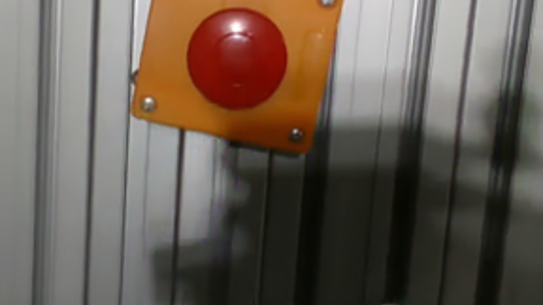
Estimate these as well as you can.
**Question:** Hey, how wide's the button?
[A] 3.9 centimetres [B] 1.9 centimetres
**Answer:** A

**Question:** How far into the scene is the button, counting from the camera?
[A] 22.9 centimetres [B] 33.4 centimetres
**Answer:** B

